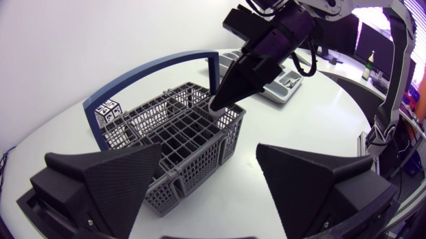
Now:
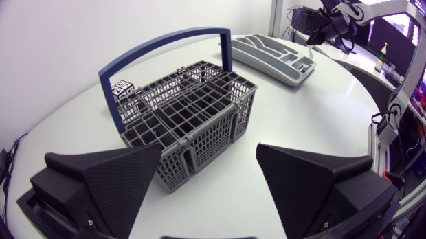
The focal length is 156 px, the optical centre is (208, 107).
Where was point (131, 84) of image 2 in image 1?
[117, 104]
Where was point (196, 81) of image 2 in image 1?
[183, 106]
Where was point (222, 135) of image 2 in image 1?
[210, 161]
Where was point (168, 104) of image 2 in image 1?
[155, 132]
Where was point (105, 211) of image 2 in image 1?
on the gripper
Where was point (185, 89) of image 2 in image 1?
[172, 115]
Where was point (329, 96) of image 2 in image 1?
[317, 111]
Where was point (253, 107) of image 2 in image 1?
[241, 130]
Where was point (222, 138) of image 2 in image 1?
[210, 163]
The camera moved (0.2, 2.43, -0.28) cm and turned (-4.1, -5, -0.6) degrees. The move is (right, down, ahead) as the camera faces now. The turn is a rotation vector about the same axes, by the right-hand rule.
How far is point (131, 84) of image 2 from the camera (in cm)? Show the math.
Match in image 1: (117, 104)
Lens distortion: too large to triangulate
Estimated depth ≈ 38.7 cm
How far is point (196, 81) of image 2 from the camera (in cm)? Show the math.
Match in image 1: (183, 106)
Lens distortion: small
Without the rotation = (183, 106) rotated by (4.1, 5, 0.6) degrees = (197, 95)
Disparity in y = 95 - 81 = 14 px
Pixels from centre = 95 - 107 = -12 px
Depth = (focal length * move down - pixels from centre * move ahead) / disparity = (156 * 2.43 - (-12) * (-0.28)) / 14 = (379.08 - 3.36) / 14 = 375.72 / 14 = 26.8 cm
